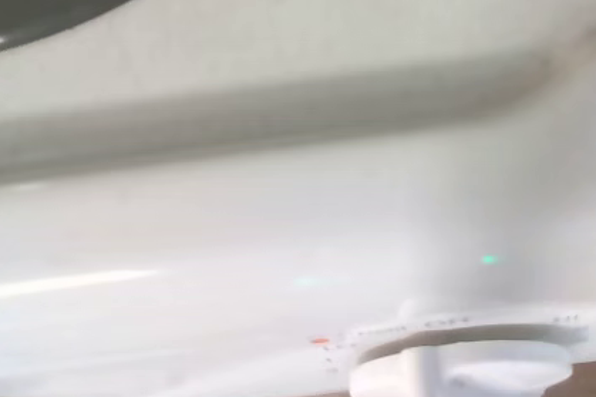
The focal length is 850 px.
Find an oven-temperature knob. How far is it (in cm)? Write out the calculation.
Pixel: (484, 386)
Opposite edges: (350, 387), (546, 387)
Apparent size = 546 - 350 = 196 px
Actual size ≈ 4.4 cm
Distance from the camera = focal length · actual size / apparent size = 850 · 4.4 / 196 = 19.1 cm
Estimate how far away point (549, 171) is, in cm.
13.6
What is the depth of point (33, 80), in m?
0.149
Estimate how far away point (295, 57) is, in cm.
14.7
